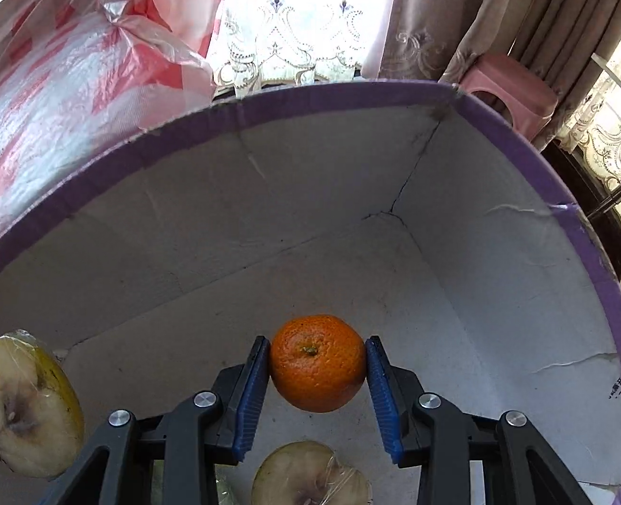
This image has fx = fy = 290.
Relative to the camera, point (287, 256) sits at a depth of 7.7 in.
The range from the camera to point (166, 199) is 4.5 in.
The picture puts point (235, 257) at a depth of 7.0 in.
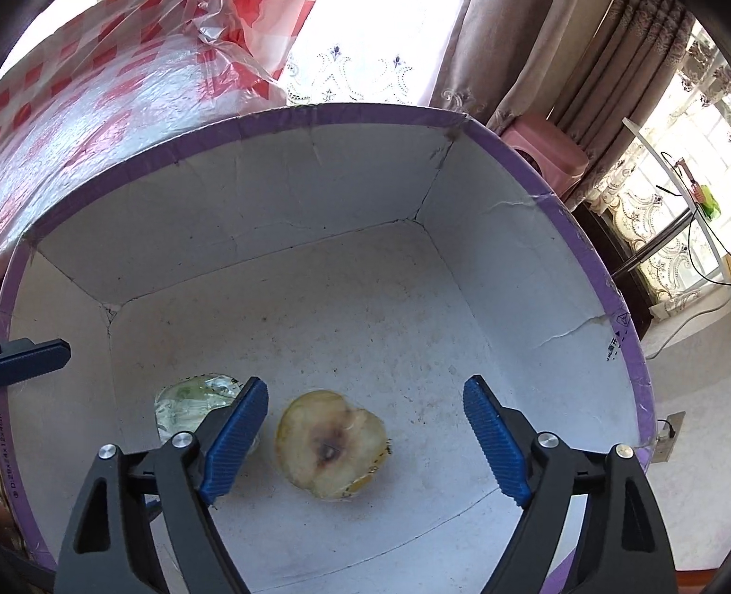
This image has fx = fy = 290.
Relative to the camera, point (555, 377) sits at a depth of 6.4 in.
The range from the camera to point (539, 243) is 6.2 in.
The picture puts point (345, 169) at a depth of 7.2 in.
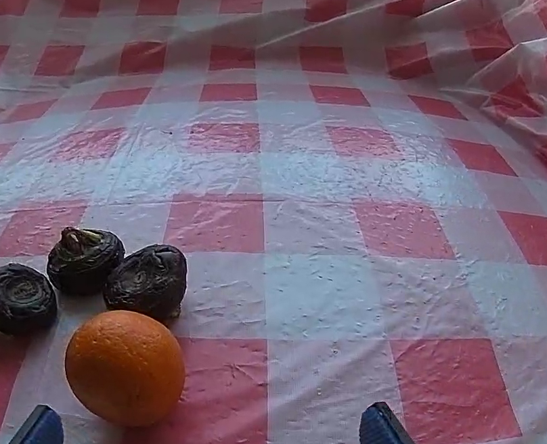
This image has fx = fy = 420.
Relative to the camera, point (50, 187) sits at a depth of 10.8 in.
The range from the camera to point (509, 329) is 7.5 in.
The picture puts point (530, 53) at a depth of 14.1 in.
